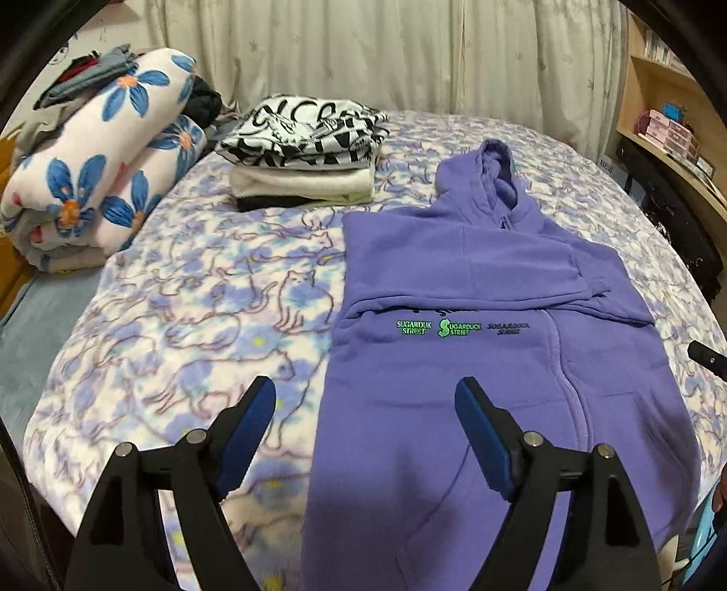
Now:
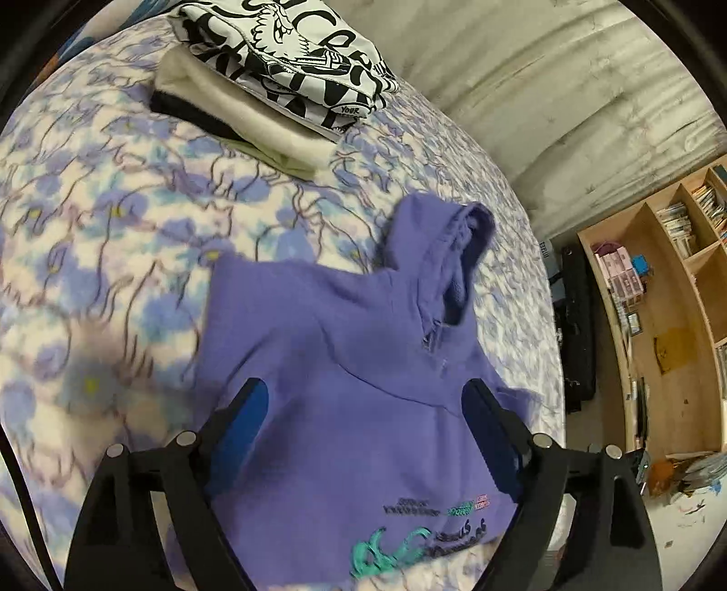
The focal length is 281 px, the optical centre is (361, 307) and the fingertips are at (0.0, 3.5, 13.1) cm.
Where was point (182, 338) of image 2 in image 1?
[321, 301]
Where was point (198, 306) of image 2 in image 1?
[326, 283]
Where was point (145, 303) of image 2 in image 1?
[289, 290]
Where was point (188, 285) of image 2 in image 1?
[315, 275]
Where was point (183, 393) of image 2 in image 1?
[328, 329]
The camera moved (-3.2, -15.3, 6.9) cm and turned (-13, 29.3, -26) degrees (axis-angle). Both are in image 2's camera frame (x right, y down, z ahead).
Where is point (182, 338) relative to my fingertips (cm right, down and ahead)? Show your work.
In image 1: (321, 301)
Lens distortion: noticeable, but triangulation still works here
Corrected for the turn = (321, 301) rotated by (13, -29.3, 26) degrees = (173, 166)
Shift in y = 166 − 338 = -172 px
Pixels from centre = 166 − 307 = -141 px
Depth = (focal length × move down − pixels from centre × move ahead) ÷ shift = (281 × (-15.3) − (-141) × 6.9) ÷ (-172) = (-4299.3 − (-972.9)) ÷ (-172) = -3326.4 ÷ (-172) = 19.3 cm
Right of the camera ≈ -14.5 cm
Down from the camera ≈ 2.5 cm
From the fingertips = (right, down, depth) − fingertips = (-14.5, 2.5, 19.3) − (0.0, 3.5, 13.1) = (-14.5, -1.0, 6.2) cm
Would closing now pinch that exact spot? no
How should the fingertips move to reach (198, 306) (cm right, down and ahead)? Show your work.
In image 1: (326, 283)
Lens distortion: noticeable, but triangulation still works here
Corrected for the turn = (326, 283) rotated by (13, -29.3, 26) degrees = (189, 148)
Shift in y = 148 − 306 = -158 px
Pixels from centre = 148 − 307 = -159 px
Depth = (focal length × move down − pixels from centre × move ahead) ÷ shift = (281 × (-15.3) − (-159) × 6.9) ÷ (-158) = (-4299.3 − (-1097.1)) ÷ (-158) = -3202.2 ÷ (-158) = 20.3 cm
Right of the camera ≈ -13.4 cm
Down from the camera ≈ -0.1 cm
From the fingertips = (right, down, depth) − fingertips = (-13.4, -0.1, 20.3) − (0.0, 3.5, 13.1) = (-13.4, -3.6, 7.2) cm
Would closing now pinch that exact spot? no
